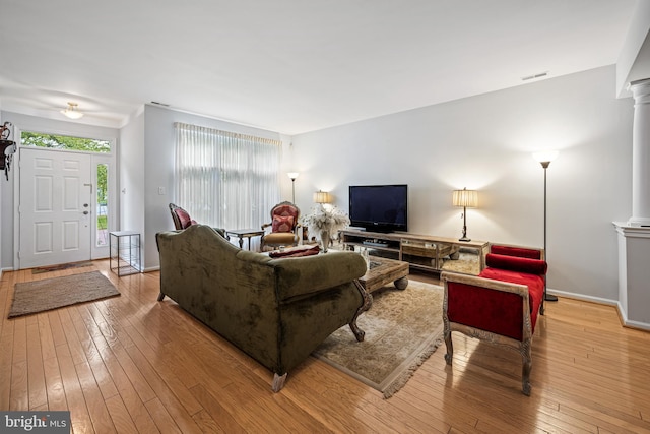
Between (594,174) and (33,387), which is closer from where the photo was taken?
(33,387)

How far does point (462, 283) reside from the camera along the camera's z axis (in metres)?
2.02

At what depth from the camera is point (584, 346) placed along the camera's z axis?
7.70ft

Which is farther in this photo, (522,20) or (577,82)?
(577,82)

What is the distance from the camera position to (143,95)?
4.08m

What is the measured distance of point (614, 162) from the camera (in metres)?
3.14

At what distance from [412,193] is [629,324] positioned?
2.87 metres

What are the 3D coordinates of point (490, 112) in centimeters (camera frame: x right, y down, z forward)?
(228, -145, 395)

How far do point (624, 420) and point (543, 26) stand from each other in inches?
114

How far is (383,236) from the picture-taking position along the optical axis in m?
4.63

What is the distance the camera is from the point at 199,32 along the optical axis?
2.54 metres

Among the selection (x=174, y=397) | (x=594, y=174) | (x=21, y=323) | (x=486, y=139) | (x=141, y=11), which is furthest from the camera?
(x=486, y=139)

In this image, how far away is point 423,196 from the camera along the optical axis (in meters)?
4.66

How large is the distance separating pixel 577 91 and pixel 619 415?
11.0ft

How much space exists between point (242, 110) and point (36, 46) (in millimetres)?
2464

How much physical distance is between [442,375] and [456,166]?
3205 millimetres

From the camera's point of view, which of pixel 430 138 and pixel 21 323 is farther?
pixel 430 138

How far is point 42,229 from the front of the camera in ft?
15.9

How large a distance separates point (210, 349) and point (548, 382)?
8.00 ft

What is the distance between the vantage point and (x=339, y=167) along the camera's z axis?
19.1 ft

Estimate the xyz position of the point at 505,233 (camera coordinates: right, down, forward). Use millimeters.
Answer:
(2451, 221, 3885)

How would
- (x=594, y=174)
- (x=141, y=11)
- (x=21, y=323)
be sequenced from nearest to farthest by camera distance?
(x=141, y=11) → (x=21, y=323) → (x=594, y=174)

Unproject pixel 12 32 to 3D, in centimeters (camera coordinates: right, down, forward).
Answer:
(-279, -165, 255)
